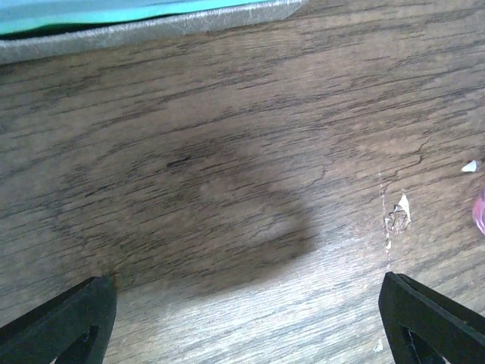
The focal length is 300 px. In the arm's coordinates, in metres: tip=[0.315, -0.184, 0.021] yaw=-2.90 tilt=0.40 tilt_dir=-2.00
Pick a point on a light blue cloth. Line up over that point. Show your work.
Light blue cloth: at (20, 15)
Spot straight below the gripper: (237, 274)
Gap right in the image ≈ -0.058 m
Gap up in the image ≈ 0.081 m
Image right, in the arm's axes = (cos(yaw), sin(yaw)) = (cos(-2.90), sin(-2.90)) = (-0.971, -0.239)
Image up, in the arm's axes = (-sin(yaw), cos(yaw)) = (0.239, -0.971)
Move = gap right × image right + gap up × image up = -0.058 × (-0.971, -0.239) + 0.081 × (0.239, -0.971) = (0.076, -0.065) m
Target = tip + move = (0.315, -0.184) + (0.076, -0.065) = (0.391, -0.249) m
Length of the move = √(0.076² + (-0.065)²) = 0.100 m
Lined up before the move (within 0.02 m)? 0.100 ≥ 0.02, so no
